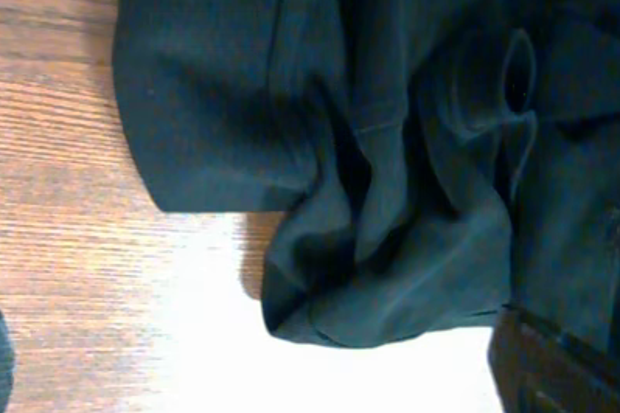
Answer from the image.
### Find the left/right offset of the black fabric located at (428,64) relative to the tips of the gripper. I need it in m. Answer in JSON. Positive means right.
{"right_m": 0.072}

